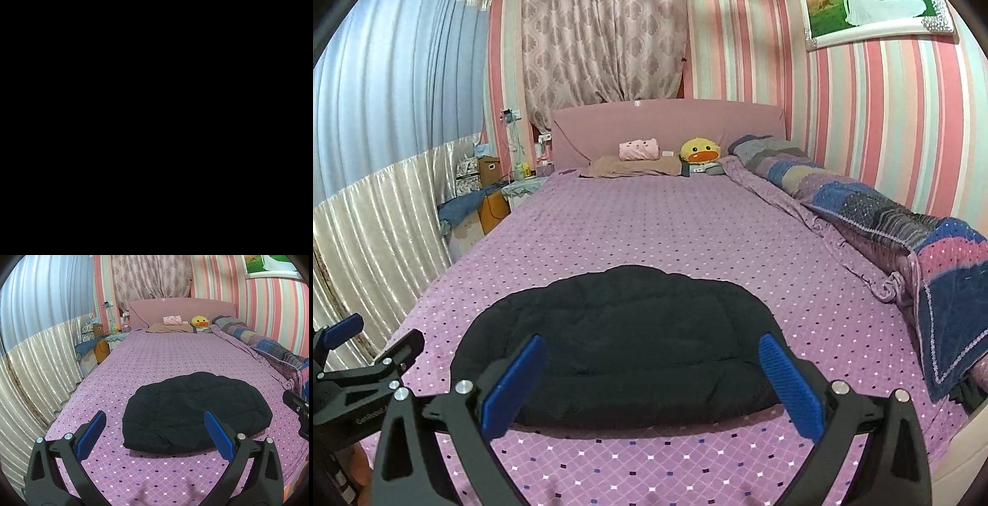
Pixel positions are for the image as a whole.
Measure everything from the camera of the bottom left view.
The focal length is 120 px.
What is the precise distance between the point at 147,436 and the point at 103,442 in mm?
183

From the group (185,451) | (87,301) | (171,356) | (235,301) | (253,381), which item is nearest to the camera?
(185,451)

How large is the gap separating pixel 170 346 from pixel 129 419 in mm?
917

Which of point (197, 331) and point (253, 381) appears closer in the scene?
point (253, 381)

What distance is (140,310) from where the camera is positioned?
180.2 cm

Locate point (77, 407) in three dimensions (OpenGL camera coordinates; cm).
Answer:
(-39.5, -14.2, -51.5)

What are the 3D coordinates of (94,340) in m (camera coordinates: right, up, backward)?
(-1.045, 0.689, -1.835)

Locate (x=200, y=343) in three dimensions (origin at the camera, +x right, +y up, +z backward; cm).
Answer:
(47.8, 38.1, -115.0)

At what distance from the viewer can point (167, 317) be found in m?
1.710

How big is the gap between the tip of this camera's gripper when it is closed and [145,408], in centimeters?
24.1

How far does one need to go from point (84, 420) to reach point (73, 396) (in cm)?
24.1

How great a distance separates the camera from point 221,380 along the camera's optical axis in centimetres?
42.6

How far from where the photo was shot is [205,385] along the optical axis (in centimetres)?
41.2

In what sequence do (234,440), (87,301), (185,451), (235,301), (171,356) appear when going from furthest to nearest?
(87,301), (235,301), (171,356), (185,451), (234,440)

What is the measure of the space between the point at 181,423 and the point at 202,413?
0.231 ft

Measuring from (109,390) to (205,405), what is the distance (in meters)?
0.484

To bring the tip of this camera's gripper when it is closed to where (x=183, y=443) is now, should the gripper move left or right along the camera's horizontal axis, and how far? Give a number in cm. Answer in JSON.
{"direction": "right", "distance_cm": 7.7}

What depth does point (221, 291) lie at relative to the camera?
57.81 inches

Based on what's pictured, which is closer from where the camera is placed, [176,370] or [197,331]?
[176,370]

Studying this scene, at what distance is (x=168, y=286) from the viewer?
157.6 centimetres

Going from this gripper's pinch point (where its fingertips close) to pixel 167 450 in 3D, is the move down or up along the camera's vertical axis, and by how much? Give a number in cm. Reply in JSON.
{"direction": "down", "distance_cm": 15.7}

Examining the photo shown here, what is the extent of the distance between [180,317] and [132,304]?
873 mm

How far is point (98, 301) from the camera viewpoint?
5.925ft

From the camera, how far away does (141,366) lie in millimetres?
813

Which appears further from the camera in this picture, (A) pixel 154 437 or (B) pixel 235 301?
(B) pixel 235 301

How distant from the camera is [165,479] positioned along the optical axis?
0.241m

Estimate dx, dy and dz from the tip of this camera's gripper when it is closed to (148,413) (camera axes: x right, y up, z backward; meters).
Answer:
(-0.018, -0.067, -0.221)
